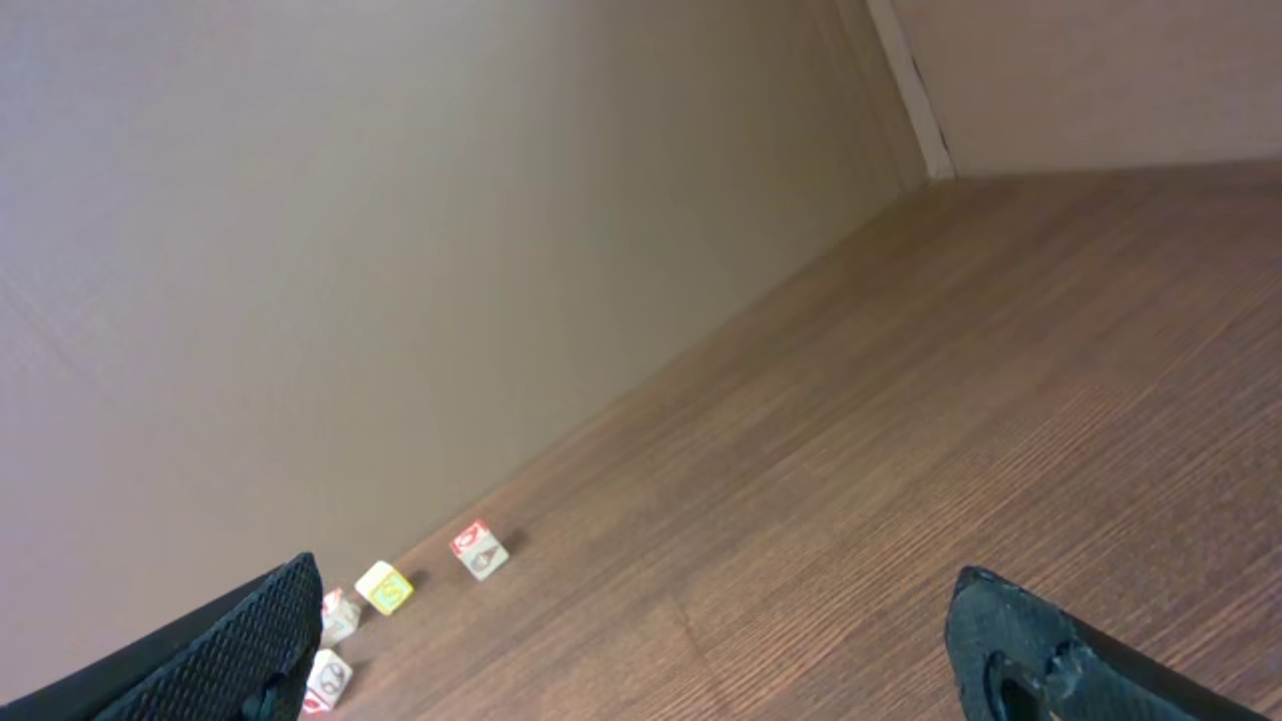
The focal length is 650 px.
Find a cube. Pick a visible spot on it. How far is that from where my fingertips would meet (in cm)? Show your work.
Where the fingertips would meet: pixel (633, 596), depth ≈ 9.5 cm
Cube: pixel (477, 549), depth ≈ 49.8 cm
Ahead = object depth - fingertip depth = 49.8 - 9.5 = 40.3 cm
Right of the fingertips ≈ -12.1 cm
Down from the fingertips ≈ 11.2 cm
Total distance = √(ahead² + right² + down²) = √(40.3² + (-12.1)² + 11.2²) = 43.5 cm
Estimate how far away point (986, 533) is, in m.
0.30
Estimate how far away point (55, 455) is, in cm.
52.0
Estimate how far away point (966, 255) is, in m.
0.52
